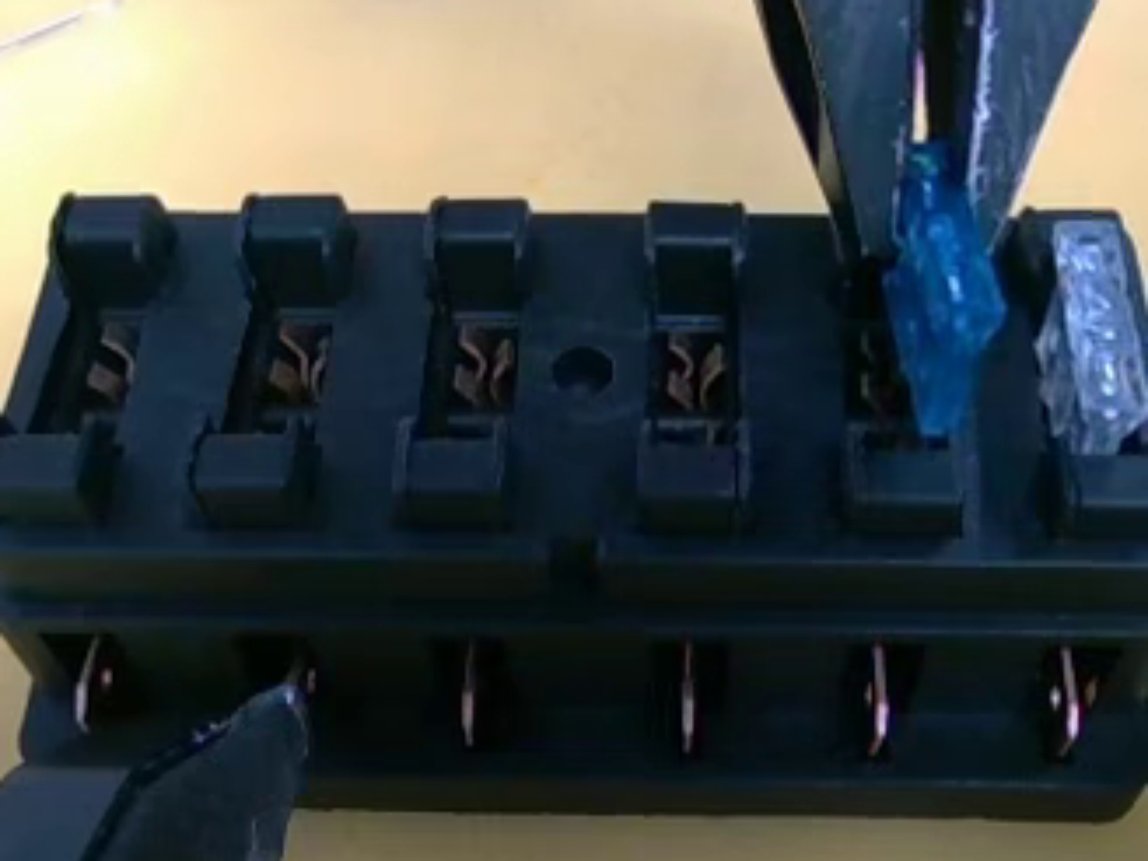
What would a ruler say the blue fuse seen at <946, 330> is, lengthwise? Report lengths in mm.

About 20 mm.

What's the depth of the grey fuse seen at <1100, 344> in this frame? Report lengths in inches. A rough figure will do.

About 4 in.

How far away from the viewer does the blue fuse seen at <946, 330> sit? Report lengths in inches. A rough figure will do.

About 4 in.

